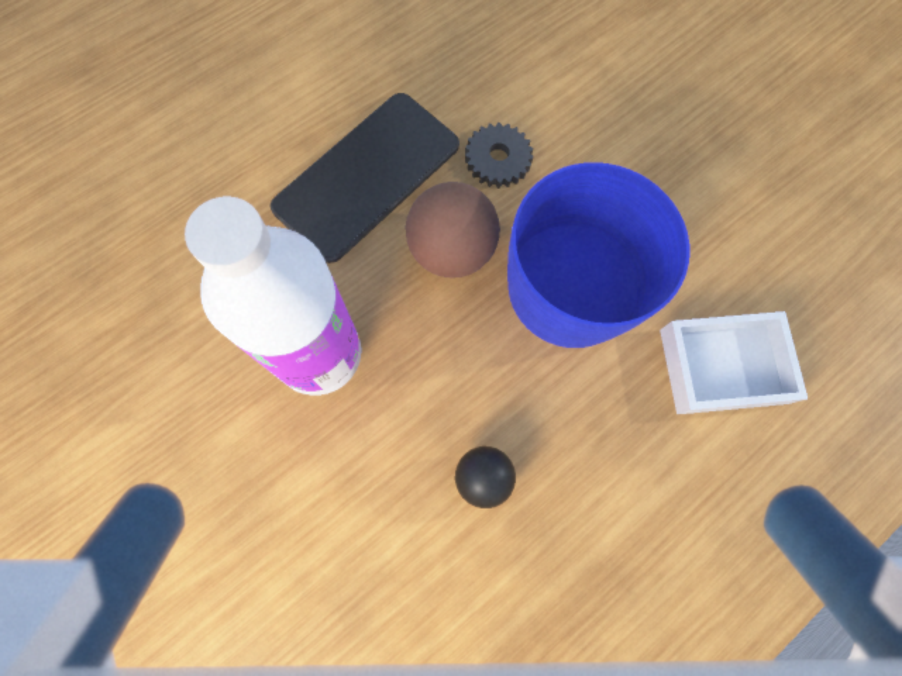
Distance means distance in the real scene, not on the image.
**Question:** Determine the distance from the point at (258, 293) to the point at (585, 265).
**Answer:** 261 mm

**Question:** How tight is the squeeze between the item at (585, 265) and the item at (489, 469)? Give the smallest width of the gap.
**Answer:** 85 mm

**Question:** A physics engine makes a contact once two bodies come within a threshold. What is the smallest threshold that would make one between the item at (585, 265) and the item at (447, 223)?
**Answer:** 9 mm

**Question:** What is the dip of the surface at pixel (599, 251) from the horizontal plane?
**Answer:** 0°

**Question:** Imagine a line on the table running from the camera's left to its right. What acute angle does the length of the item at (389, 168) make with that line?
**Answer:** 47°

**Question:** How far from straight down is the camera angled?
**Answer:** 16°

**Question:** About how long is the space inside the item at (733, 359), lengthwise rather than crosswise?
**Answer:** 73 mm

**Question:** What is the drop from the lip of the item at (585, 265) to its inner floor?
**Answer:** 72 mm

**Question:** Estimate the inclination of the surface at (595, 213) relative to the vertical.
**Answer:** 7°

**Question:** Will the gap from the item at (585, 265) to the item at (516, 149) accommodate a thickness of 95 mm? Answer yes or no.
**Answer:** no

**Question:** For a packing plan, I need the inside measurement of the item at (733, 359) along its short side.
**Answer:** 53 mm

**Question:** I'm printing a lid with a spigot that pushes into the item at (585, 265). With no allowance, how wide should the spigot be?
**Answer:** 107 mm

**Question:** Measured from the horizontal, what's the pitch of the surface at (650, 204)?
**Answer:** 87°

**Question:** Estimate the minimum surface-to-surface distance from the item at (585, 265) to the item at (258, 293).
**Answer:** 107 mm

